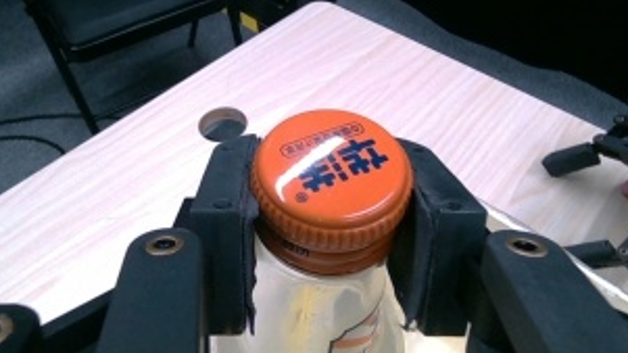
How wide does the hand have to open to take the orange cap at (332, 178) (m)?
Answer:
0.029 m
